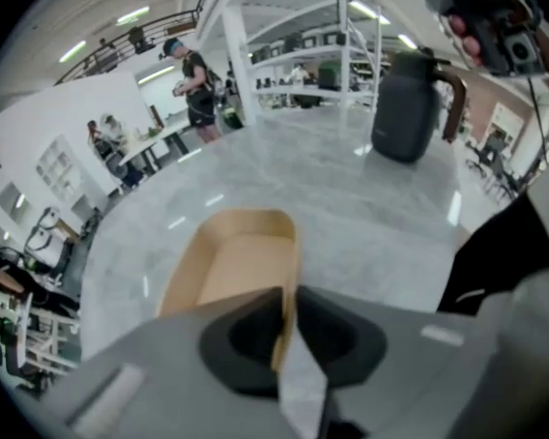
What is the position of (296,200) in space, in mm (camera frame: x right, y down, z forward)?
(31, -27, 205)

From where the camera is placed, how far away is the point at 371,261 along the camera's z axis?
0.421 feet

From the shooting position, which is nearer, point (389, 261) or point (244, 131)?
point (389, 261)

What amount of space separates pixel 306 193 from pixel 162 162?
3.696 meters

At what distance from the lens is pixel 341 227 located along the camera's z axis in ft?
0.533

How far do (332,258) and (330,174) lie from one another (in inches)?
6.02

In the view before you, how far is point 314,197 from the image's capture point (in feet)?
0.663

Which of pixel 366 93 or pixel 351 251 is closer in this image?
pixel 351 251

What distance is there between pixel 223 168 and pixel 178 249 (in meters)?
0.197

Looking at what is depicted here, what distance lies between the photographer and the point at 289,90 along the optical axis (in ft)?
4.388

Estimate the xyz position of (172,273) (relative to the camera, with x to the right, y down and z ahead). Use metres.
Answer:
(-0.132, 0.069, 0.164)

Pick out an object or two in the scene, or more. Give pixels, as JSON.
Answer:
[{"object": "container", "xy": [233, 259]}]

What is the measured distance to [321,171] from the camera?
9.47 inches

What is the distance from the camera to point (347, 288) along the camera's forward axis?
0.119 meters

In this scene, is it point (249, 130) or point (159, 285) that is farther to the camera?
point (249, 130)

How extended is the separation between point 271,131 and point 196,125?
1419mm

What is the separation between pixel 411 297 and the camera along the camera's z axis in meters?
0.095

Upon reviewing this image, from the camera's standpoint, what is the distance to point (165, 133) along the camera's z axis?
38.62 inches
